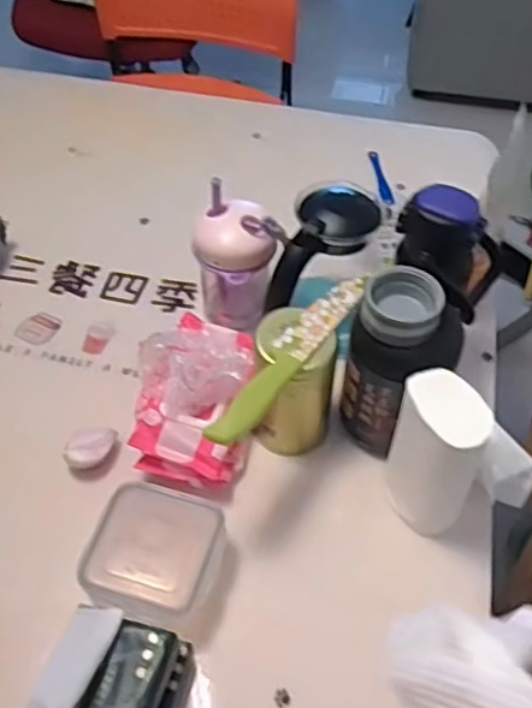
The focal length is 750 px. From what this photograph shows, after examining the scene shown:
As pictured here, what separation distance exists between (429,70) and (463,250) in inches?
71.60

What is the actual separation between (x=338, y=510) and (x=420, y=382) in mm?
194

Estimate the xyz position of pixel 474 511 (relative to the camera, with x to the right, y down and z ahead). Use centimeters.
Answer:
(20.4, 15.4, 73.8)

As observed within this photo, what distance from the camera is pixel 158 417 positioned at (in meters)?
0.75

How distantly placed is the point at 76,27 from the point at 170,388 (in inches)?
56.79

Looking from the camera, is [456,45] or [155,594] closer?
[155,594]

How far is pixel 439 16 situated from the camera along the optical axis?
7.234 ft

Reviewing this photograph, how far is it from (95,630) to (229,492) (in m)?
0.22

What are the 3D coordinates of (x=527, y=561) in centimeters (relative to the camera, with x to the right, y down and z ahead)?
(41.1, 32.6, 119.0)

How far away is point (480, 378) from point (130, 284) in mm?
454

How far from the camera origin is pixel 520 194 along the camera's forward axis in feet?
6.62

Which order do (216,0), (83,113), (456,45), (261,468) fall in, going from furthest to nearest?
1. (456,45)
2. (216,0)
3. (83,113)
4. (261,468)

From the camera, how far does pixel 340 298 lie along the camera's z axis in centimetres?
75.1

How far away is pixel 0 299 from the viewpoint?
948mm

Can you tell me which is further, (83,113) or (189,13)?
(189,13)

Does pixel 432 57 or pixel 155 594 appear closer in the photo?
pixel 155 594

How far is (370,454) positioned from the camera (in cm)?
80.9

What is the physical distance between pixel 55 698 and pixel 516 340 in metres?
1.53

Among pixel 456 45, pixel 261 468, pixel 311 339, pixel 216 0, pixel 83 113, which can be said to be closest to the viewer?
pixel 311 339

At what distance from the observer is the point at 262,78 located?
231.2 cm

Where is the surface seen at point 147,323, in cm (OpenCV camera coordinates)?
(-14.6, -3.7, 92.0)

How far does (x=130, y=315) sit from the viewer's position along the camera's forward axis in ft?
3.04

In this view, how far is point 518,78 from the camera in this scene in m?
2.27
